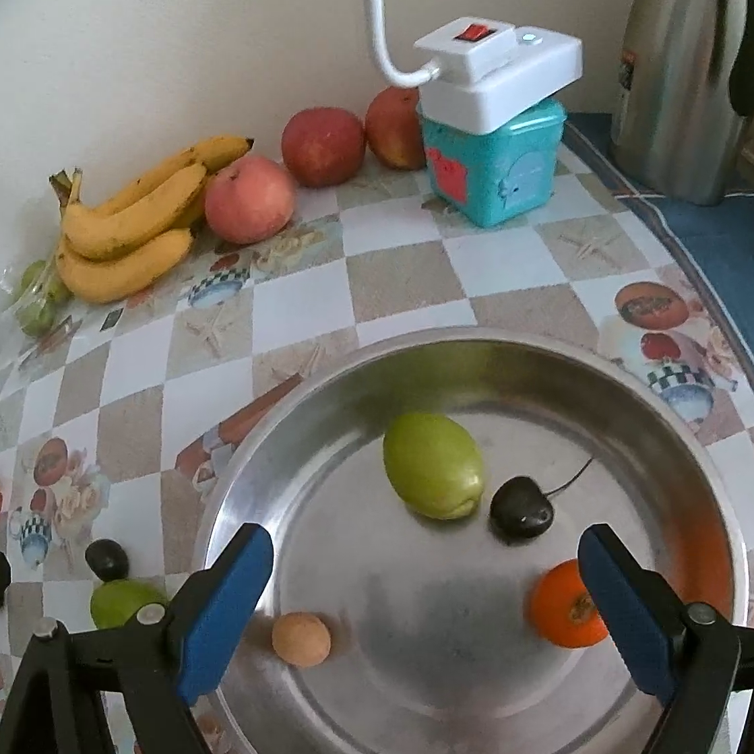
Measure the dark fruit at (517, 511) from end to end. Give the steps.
Real size ≈ 2.5 cm
Endpoints: (493, 528), (544, 494)
Size in pixels = √((544 − 493)² + (528 − 494)²) = 61 px
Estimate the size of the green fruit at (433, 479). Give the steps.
Real size ≈ 4.3 cm
Endpoints: (433, 414), (433, 517)
Size in pixels = 517 − 414 = 103 px
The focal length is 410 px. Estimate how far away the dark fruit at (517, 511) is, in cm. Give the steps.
Depth = focal length × real size ÷ size in pixels = 410 × 2.5 ÷ 61 = 16.8 cm
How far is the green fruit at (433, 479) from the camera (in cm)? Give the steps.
Depth = focal length × real size ÷ size in pixels = 410 × 4.3 ÷ 103 = 17.1 cm
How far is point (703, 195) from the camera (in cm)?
26.6
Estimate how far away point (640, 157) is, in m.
0.272
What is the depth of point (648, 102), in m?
0.227
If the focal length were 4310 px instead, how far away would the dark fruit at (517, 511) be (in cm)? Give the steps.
Depth = focal length × real size ÷ size in pixels = 4310 × 2.5 ÷ 61 = 176.6 cm
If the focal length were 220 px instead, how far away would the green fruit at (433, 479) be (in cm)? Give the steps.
Depth = focal length × real size ÷ size in pixels = 220 × 4.3 ÷ 103 = 9.2 cm
